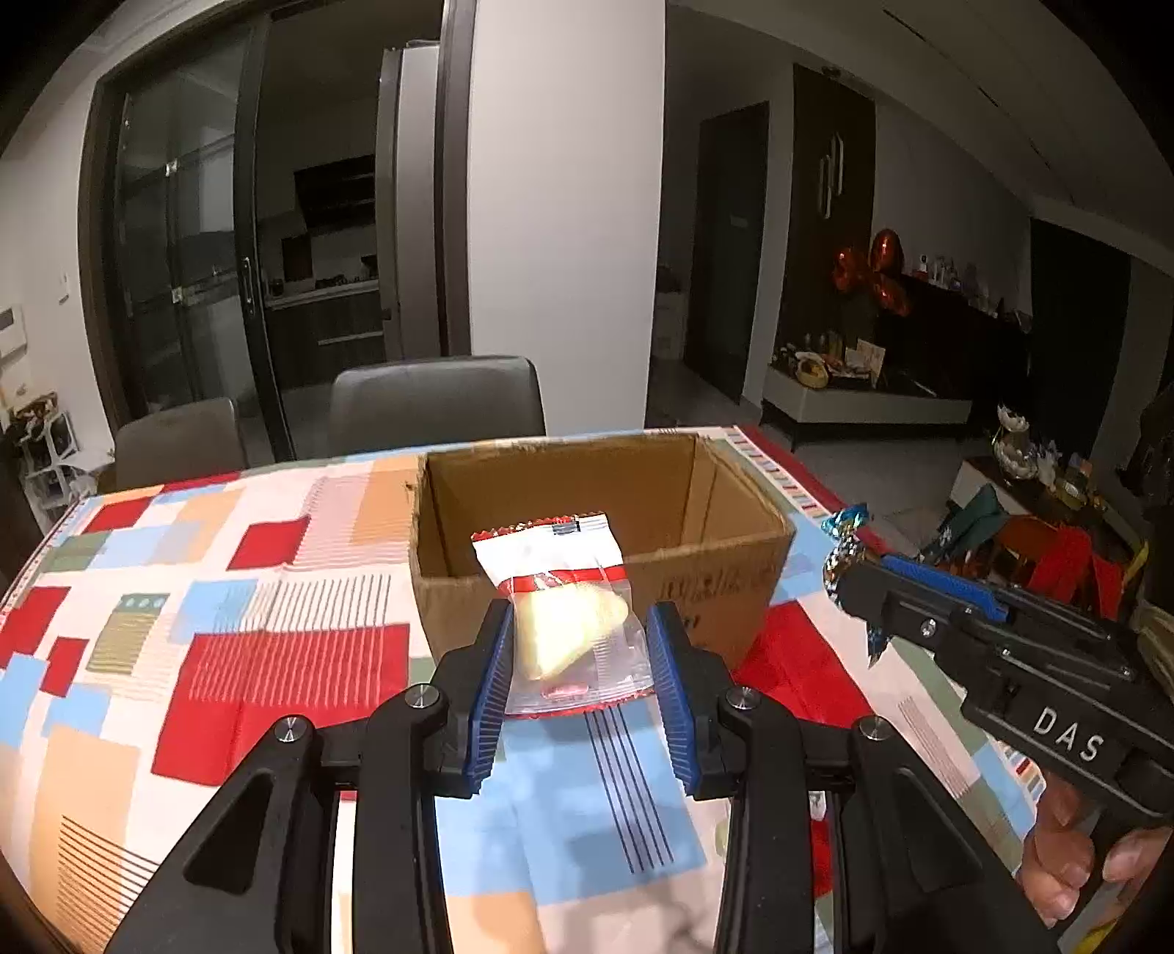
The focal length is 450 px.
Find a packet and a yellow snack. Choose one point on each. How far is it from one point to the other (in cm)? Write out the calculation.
Packet: pixel (580, 654), depth ≈ 11.4 cm
Yellow snack: pixel (560, 624), depth ≈ 11.7 cm
Difference in the image plane ≈ 0.9 cm
Depth difference = 11.7 - 11.4 = 0.3 cm
Straight-line distance = √(difference in the image plane² + depth difference²) = √(0.9² + 0.3²) = 0.9 cm
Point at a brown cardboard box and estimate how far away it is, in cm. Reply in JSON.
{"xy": [690, 514], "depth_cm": 41.1}
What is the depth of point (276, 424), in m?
1.362
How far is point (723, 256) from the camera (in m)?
2.759
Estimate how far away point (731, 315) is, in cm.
281.2
